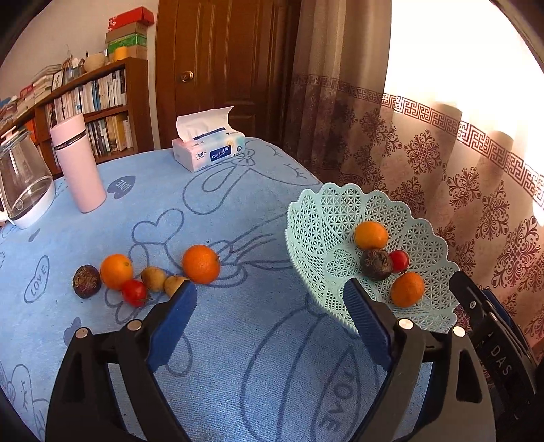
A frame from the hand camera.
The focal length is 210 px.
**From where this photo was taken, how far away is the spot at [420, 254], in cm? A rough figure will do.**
Maybe 22 cm.

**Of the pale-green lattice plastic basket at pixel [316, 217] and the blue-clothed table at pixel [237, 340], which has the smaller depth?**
the blue-clothed table

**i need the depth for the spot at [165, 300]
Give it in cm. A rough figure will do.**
The camera is 18 cm from the spot at [165, 300].

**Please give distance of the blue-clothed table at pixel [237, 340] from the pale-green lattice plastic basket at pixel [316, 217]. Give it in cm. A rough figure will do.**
Around 16 cm, point to point.

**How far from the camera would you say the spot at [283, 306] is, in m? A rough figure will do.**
Depth: 0.19 m.

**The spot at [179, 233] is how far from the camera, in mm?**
242 mm or so.

